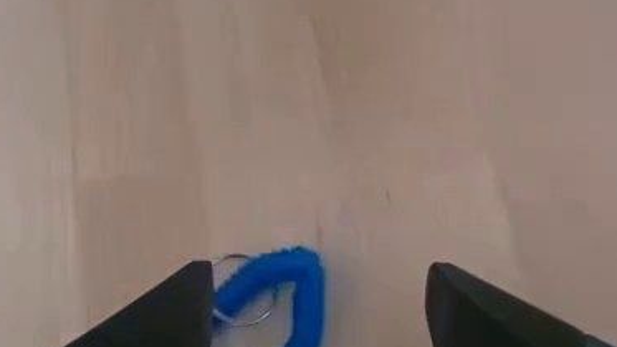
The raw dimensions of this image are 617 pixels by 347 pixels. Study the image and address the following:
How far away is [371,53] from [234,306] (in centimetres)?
9.9

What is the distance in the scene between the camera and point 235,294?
16.9 centimetres

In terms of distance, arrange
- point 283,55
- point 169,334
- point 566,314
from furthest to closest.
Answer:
point 283,55 > point 566,314 > point 169,334

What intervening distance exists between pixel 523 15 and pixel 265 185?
10.6 centimetres

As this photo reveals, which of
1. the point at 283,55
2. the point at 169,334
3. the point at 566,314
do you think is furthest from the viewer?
the point at 283,55

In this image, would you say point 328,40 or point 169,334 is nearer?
point 169,334

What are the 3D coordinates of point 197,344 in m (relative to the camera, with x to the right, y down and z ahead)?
(-0.019, 0.029, 0.089)

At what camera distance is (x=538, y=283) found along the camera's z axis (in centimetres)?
16.8

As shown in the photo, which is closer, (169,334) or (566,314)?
(169,334)

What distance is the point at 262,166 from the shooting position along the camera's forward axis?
0.605ft

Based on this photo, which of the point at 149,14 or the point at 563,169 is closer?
the point at 563,169

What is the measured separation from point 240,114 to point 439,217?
76 millimetres

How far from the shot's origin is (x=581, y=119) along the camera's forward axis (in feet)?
0.593

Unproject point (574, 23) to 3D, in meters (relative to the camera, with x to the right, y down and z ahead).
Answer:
(0.089, -0.050, 0.190)

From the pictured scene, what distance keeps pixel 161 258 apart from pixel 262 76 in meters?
0.073

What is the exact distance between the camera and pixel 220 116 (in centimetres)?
19.0

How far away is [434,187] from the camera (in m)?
0.178

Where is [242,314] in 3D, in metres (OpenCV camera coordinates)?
(-0.022, 0.046, 0.171)

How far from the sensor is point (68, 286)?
0.178m

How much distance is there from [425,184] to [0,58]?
0.169 meters

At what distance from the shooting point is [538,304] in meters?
0.166

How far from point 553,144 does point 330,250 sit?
80mm

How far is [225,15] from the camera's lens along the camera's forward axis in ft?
0.659
